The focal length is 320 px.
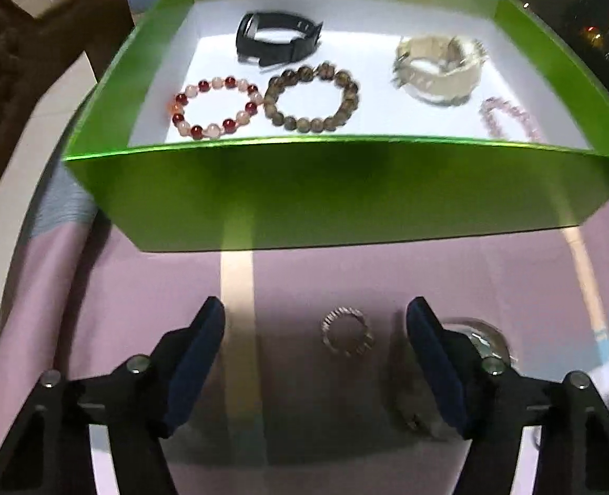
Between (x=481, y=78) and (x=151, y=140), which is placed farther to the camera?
(x=481, y=78)

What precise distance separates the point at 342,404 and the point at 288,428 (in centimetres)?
2.4

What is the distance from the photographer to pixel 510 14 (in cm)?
18.0

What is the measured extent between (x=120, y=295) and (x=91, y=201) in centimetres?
4.9

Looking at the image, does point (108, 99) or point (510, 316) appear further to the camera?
point (510, 316)

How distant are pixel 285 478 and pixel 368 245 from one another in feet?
0.37

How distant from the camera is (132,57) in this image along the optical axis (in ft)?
0.39

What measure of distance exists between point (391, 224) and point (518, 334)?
0.09 m

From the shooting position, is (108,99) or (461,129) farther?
(461,129)

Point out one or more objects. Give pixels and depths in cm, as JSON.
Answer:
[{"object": "green box", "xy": [355, 194], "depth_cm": 11.2}]

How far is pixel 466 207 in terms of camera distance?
0.13m

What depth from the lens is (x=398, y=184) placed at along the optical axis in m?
0.11

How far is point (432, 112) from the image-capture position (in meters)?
0.20

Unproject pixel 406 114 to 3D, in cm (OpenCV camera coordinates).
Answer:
(6.7, -8.6, 19.3)

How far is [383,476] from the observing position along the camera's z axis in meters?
0.11

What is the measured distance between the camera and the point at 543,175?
10.6 centimetres

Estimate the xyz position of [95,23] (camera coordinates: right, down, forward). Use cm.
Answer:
(-13.2, -13.4, 13.2)

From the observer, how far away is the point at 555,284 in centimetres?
14.5
